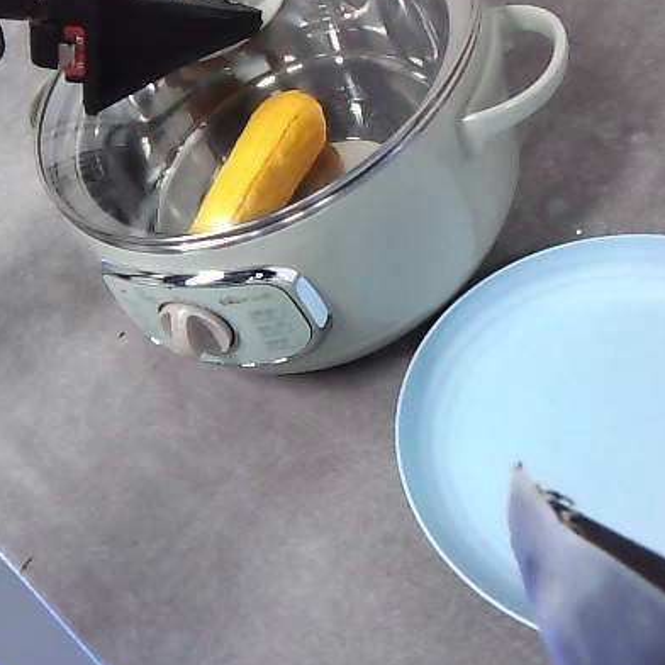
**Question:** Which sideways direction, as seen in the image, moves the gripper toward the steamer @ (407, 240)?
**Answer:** right

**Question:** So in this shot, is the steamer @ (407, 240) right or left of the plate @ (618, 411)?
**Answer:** left

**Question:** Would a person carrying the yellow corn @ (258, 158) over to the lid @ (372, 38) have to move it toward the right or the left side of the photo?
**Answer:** right

